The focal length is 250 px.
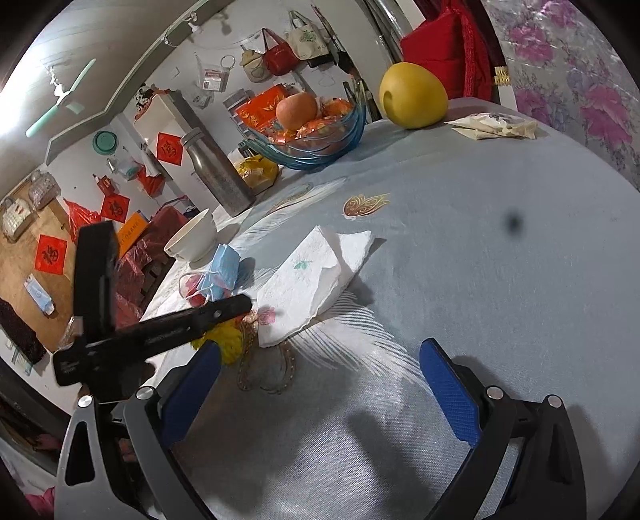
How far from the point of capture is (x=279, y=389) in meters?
0.15

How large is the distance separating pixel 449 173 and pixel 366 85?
2091 mm

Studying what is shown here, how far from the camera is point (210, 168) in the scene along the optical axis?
0.42m

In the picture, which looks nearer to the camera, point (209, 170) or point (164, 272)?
point (209, 170)

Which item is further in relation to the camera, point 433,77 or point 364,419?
point 433,77

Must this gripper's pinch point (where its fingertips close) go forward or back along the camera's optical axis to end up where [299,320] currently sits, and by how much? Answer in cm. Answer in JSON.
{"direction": "forward", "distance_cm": 5.5}

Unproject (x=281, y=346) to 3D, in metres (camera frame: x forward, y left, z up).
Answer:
(0.178, 0.030, -0.055)

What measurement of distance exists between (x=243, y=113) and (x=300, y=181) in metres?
1.81

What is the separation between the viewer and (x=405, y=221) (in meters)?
0.21

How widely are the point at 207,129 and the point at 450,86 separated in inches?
96.75

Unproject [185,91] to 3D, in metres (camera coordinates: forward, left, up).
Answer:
(1.740, 1.422, 1.889)

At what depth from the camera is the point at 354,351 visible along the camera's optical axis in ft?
0.48

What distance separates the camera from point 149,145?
6.121 feet

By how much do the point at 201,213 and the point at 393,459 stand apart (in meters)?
0.49

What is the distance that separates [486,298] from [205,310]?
189 millimetres

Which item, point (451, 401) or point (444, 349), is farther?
point (444, 349)

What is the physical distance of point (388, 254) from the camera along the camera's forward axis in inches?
7.51

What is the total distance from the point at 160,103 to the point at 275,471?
107.43 inches

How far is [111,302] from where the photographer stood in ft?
0.42

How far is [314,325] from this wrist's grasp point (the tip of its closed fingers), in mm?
47

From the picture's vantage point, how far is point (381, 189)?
26.8 cm

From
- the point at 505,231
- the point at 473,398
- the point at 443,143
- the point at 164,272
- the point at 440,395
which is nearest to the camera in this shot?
the point at 473,398

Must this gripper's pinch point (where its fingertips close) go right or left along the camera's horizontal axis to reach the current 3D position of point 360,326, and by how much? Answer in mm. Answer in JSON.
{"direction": "right", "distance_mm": 24}

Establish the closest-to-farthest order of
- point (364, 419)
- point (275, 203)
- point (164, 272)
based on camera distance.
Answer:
1. point (364, 419)
2. point (275, 203)
3. point (164, 272)

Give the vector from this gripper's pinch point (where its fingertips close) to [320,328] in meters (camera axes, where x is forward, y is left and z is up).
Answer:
(0.044, 0.002, -0.003)

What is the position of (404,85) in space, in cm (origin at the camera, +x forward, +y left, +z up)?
(30.0, -13.6, 30.8)

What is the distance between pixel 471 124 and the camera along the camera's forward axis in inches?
10.21
